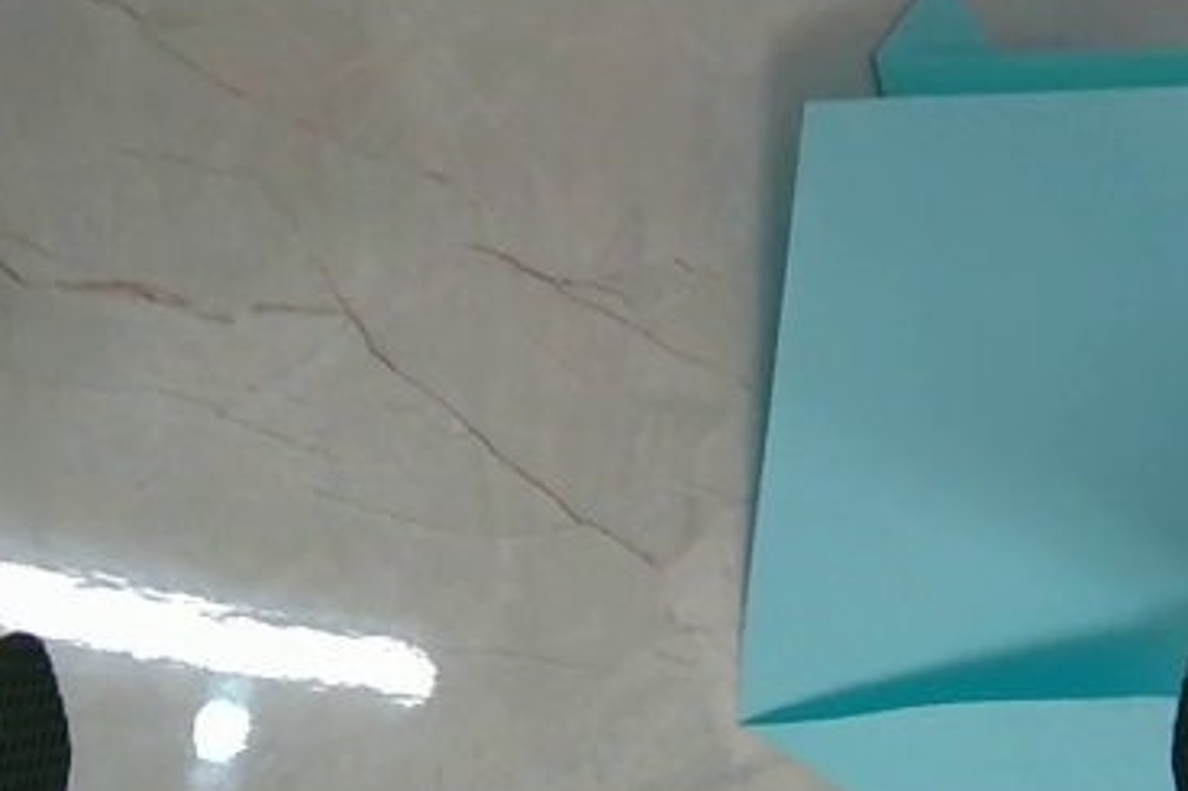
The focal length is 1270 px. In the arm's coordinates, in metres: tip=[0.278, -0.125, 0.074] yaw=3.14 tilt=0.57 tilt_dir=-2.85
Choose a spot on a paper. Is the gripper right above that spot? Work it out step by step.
Paper: pixel (1060, 379)
Spot straight below the gripper: (339, 409)
Offset right in the image ≈ 0.101 m
Offset up in the image ≈ -0.015 m (measured parallel to the ground, though from here the point appears above the landing spot)
Image right, in the arm's axes = (cos(yaw), sin(yaw)) = (cos(3.14), sin(3.14)) = (-1.000, 0.002)
Image up, in the arm's axes = (-sin(yaw), cos(yaw)) = (-0.002, -1.000)
Move = offset right × image right + offset up × image up = 0.101 × (-1.000, 0.002) + (-0.015) × (-0.002, -1.000) = (-0.101, 0.015) m
Goal = tip + move = (0.278, -0.125) + (-0.101, 0.015) = (0.177, -0.110) m
Length of the move = √((-0.101)² + 0.015²) = 0.102 m
Lined up (within 0.02 m)? 0.102 ≥ 0.02, so no
